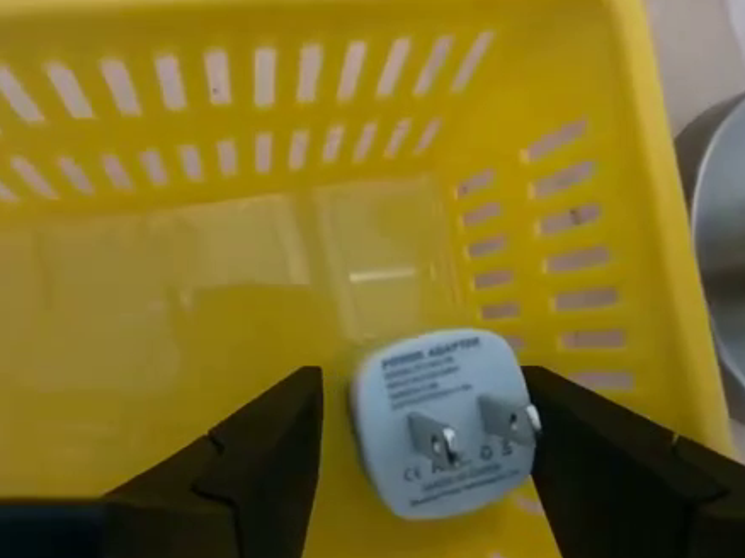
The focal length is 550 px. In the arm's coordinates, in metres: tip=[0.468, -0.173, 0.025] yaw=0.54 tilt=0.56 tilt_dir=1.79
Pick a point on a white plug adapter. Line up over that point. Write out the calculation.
White plug adapter: at (436, 417)
Spot straight below the gripper: (421, 386)
Offset right in the picture ≈ -0.006 m, after correcting for the viewing angle (in raw pixels, the point is right of the landing spot)
Offset up in the picture ≈ -0.004 m
Picture right, in the arm's axes = (cos(yaw), sin(yaw)) = (cos(0.54), sin(0.54)) = (0.858, 0.514)
Picture up, in the arm's axes = (-sin(yaw), cos(yaw)) = (-0.514, 0.858)
Move = offset right * picture right + offset up * picture up = -0.006 * (0.858, 0.514) + (-0.004) * (-0.514, 0.858) = (-0.003, -0.007) m
Goal = tip + move = (0.468, -0.173) + (-0.003, -0.007) = (0.465, -0.180) m
Length of the move = sqrt((-0.003)^2 + (-0.007)^2) = 0.008 m
Already lined up (within 0.02 m)? 0.008 < 0.02, so yes
